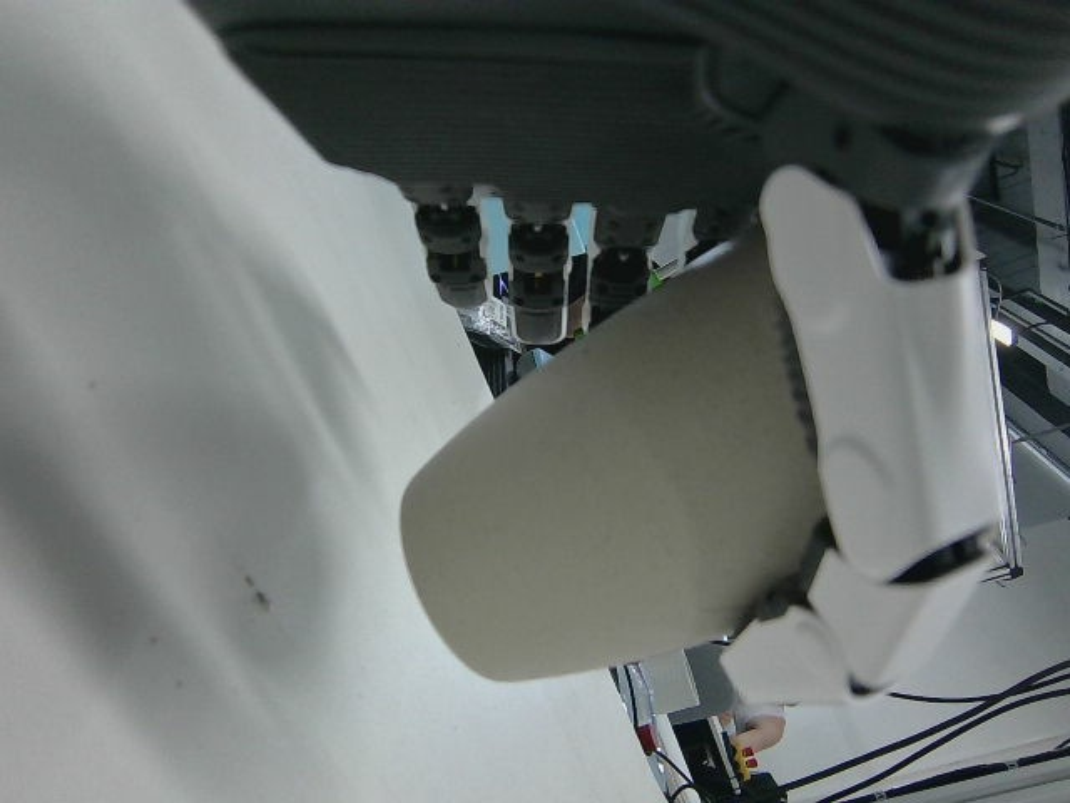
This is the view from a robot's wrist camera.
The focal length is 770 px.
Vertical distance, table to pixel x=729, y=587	106 mm.
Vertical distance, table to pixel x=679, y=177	115 mm.
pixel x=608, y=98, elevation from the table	110 mm.
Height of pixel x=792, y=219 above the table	124 mm.
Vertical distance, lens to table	106 mm.
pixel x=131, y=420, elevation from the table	0 mm.
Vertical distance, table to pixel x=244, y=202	0 mm.
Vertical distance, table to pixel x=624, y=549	92 mm.
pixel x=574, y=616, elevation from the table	80 mm.
